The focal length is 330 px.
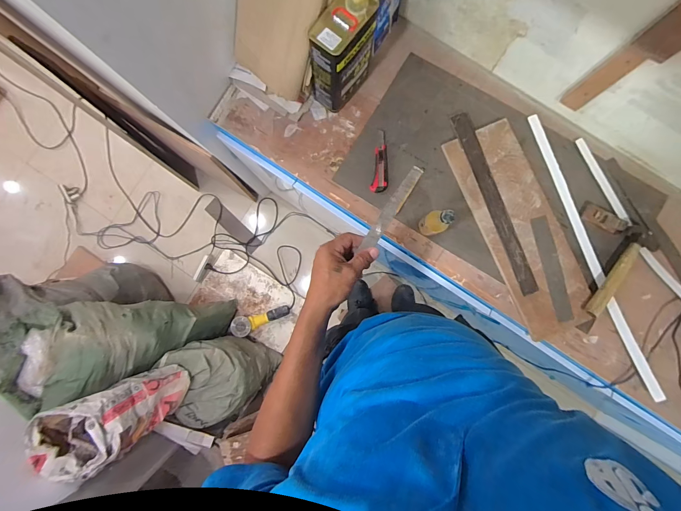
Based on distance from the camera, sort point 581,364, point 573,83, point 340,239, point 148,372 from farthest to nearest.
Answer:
point 148,372 → point 581,364 → point 573,83 → point 340,239

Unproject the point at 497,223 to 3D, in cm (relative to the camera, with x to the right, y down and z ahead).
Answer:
(44.1, -9.0, 91.3)

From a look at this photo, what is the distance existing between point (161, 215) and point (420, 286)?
1451 millimetres

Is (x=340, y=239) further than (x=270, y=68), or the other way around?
(x=270, y=68)

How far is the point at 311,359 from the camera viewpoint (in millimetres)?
470

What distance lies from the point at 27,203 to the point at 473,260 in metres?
2.336

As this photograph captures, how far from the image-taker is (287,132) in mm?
959

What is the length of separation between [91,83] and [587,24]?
4.789 ft

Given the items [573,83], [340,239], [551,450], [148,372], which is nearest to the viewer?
[551,450]

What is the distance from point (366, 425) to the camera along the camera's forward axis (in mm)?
304

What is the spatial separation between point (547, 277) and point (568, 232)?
0.146m

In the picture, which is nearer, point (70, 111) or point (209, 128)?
point (209, 128)

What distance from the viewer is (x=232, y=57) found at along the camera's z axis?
896 millimetres

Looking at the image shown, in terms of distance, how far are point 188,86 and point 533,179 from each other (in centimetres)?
97.6

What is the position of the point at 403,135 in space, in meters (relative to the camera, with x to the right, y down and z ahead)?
(0.185, -0.351, 0.952)

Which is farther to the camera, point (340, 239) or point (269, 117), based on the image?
point (269, 117)

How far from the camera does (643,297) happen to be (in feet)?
2.991

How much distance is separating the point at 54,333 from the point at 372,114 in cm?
129.4

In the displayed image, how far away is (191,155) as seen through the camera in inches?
63.77

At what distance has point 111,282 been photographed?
1531 millimetres

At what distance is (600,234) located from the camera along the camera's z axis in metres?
0.909

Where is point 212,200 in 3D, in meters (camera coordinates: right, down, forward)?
(-0.694, -0.302, 1.775)

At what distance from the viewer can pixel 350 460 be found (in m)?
0.267
